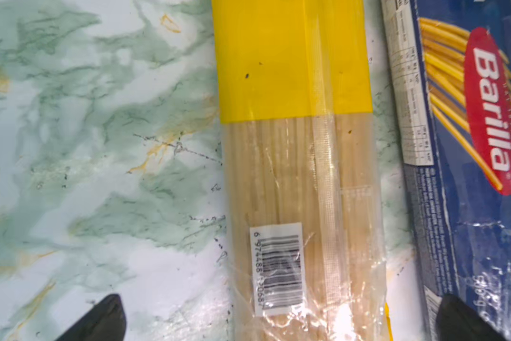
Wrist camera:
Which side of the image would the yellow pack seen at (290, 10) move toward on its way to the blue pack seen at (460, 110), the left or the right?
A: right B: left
A: right
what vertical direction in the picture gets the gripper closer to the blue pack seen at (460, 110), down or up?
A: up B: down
A: up
